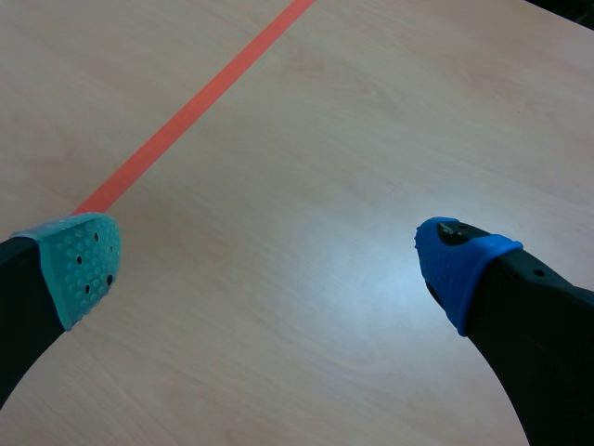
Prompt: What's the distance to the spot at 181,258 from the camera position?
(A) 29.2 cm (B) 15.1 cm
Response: (A) 29.2 cm

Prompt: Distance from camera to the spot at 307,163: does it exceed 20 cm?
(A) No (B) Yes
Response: (B) Yes

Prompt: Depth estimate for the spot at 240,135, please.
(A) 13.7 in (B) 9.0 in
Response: (A) 13.7 in

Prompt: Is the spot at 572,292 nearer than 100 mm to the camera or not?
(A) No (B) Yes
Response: (B) Yes

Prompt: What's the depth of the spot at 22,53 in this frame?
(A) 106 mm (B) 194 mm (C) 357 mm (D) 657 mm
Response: (C) 357 mm

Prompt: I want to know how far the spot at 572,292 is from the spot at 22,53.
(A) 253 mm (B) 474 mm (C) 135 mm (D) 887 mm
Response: (B) 474 mm

